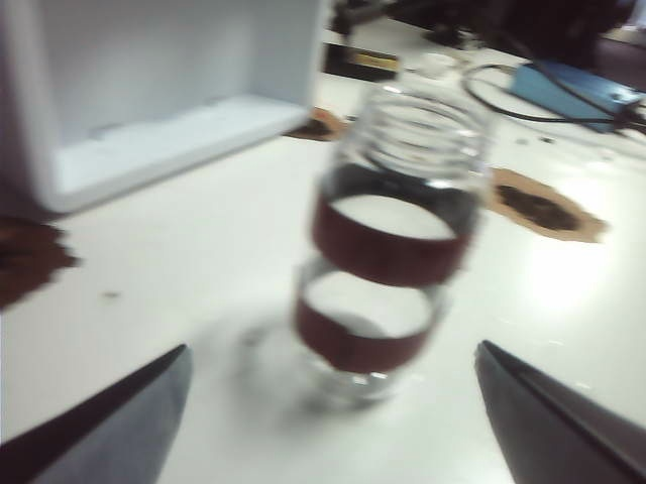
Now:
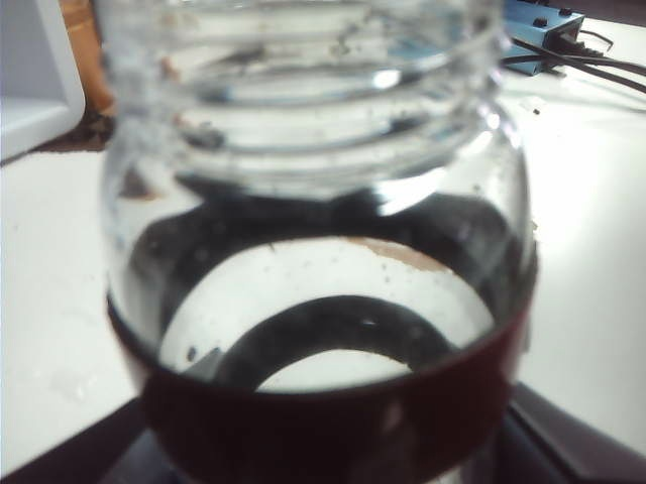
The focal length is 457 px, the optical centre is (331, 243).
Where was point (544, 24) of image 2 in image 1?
[619, 98]
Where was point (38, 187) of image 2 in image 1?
[290, 155]
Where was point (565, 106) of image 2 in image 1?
[627, 158]
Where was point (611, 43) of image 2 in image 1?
out of view
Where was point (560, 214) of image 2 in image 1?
[624, 223]
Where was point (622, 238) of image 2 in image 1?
out of view
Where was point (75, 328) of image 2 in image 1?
hidden
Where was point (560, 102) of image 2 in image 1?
[623, 154]
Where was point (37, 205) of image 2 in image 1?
[294, 166]
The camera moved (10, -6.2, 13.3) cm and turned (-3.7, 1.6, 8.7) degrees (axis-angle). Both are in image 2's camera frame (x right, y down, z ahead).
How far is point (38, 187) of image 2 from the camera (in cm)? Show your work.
Match in image 1: (290, 155)
Lens distortion: small
Without the rotation = (290, 155) rotated by (3.7, -1.6, -8.7) degrees = (261, 132)
Shift in x = 261 - 38 = 223 px
Pixels from centre = 261 - 331 = -70 px
Depth = (focal length * move right - pixels from centre * move ahead) / shift = (457 * 10 - (-70) * 13.3) / 223 = (4570 - (-931)) / 223 = 5501 / 223 = 24.7 cm
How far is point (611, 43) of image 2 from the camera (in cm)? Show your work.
Match in image 1: out of view, so can't triangulate
Depth: about 46.5 cm
